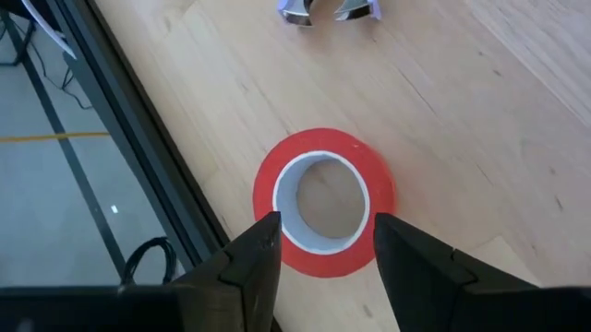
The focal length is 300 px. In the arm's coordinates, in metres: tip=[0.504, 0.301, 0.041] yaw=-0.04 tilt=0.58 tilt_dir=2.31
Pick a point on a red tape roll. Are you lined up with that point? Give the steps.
Red tape roll: at (323, 202)
Where the gripper would land: (349, 213)
Gap right in the image ≈ -0.012 m
Gap up in the image ≈ 0.005 m
Image right, in the arm's axes = (cos(yaw), sin(yaw)) = (cos(-0.04), sin(-0.04)) = (0.999, -0.040)
Image up, in the arm's axes = (-sin(yaw), cos(yaw)) = (0.040, 0.999)
Move = gap right * image right + gap up * image up = -0.012 * (0.999, -0.040) + 0.005 * (0.040, 0.999) = (-0.012, 0.005) m
New position = tip + move = (0.504, 0.301) + (-0.012, 0.005) = (0.492, 0.306) m
Distance to move = sqrt((-0.012)^2 + 0.005^2) = 0.013 m
Lined up (within 0.02 m)? 0.013 < 0.02, so yes
